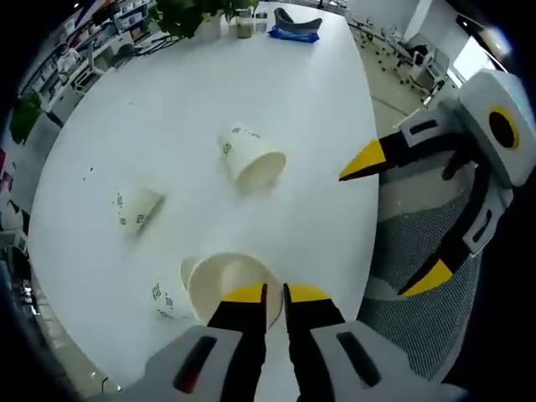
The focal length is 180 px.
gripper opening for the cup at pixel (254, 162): 2 inches
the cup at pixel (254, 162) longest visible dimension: 4 inches
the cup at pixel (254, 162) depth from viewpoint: 8 inches
